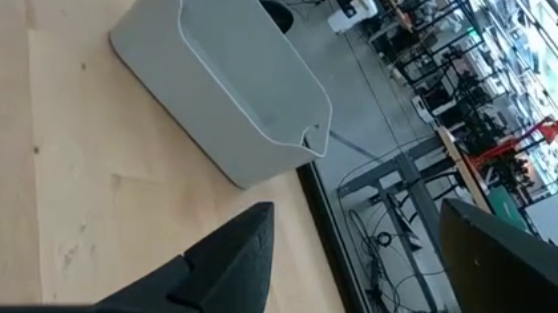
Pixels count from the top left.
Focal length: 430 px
The depth of the white bin at (231, 74) is 47 centimeters.
Relative to the camera, pixel (249, 106) sits at a depth of 48 centimeters.
Seen from the camera, pixel (320, 98) lies at a depth of 46 centimeters.
